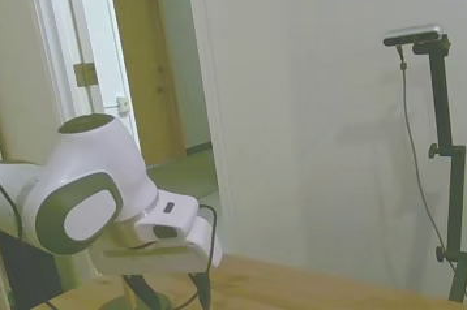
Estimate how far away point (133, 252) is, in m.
0.737
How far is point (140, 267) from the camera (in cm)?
75.1
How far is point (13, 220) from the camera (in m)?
0.598
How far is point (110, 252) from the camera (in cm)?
74.8
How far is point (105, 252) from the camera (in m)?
0.751
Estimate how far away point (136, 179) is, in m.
0.648
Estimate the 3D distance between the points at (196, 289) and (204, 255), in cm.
8.9
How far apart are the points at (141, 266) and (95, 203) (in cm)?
18.6
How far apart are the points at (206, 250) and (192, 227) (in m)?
0.038
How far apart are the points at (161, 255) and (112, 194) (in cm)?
15.1
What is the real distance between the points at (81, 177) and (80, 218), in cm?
4.7
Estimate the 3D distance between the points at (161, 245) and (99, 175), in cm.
15.8
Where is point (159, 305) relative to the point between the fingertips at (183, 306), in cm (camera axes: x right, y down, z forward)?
-3.9, 0.0, 0.9
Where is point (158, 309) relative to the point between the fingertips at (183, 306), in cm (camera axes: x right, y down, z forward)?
-4.0, 0.5, 0.4
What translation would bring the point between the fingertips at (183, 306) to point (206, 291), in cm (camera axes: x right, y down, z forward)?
4.1, -3.3, -3.6
